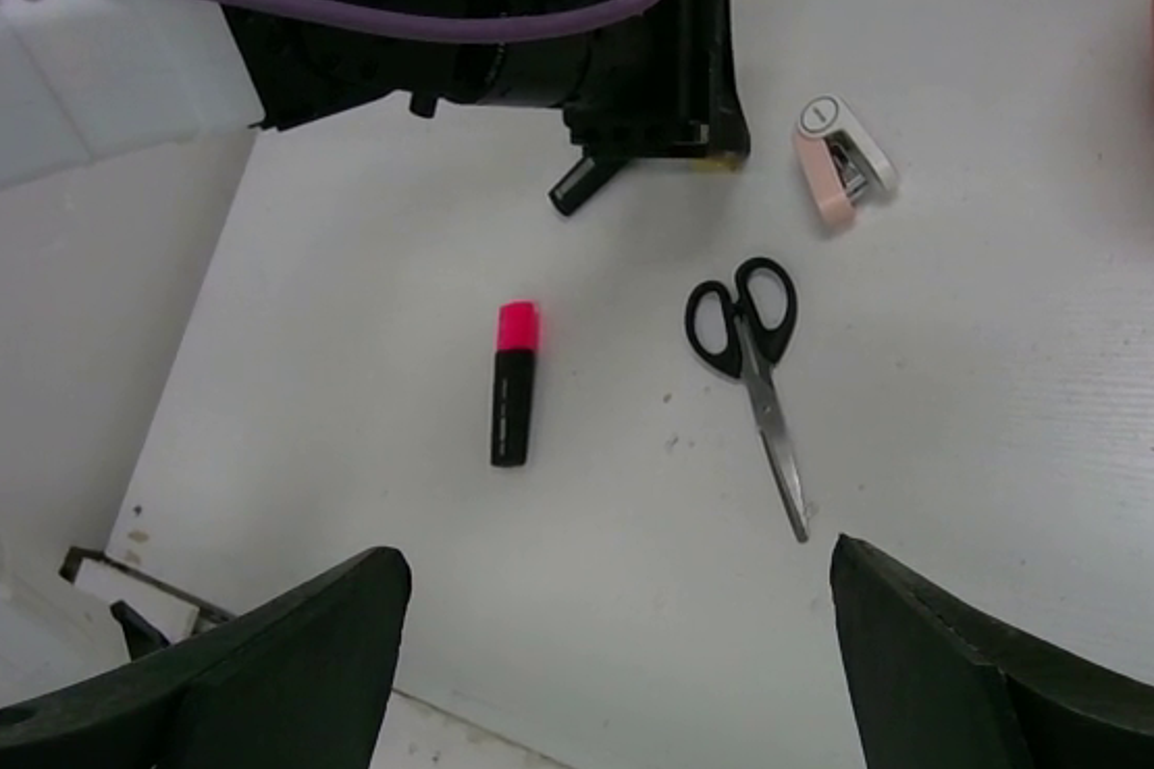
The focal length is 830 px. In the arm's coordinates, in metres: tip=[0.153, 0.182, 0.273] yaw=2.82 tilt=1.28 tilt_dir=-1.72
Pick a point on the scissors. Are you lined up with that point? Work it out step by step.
Scissors: pixel (757, 377)
Going straight down, the gripper lands at: (930, 674)
Error right in the picture ≈ -0.067 m
Error up in the picture ≈ 0.156 m
Picture right, in the arm's axes = (cos(yaw), sin(yaw)) = (cos(2.82), sin(2.82)) = (-0.949, 0.316)
Picture up, in the arm's axes = (-sin(yaw), cos(yaw)) = (-0.316, -0.949)
Move = error right × picture right + error up × picture up = -0.067 × (-0.949, 0.316) + 0.156 × (-0.316, -0.949) = (0.014, -0.169) m
Goal = tip + move = (0.153, 0.182) + (0.014, -0.169) = (0.167, 0.013) m
Length of the move = √(0.014² + (-0.169)²) = 0.170 m
Lined up (within 0.02 m)? 0.170 ≥ 0.02, so no
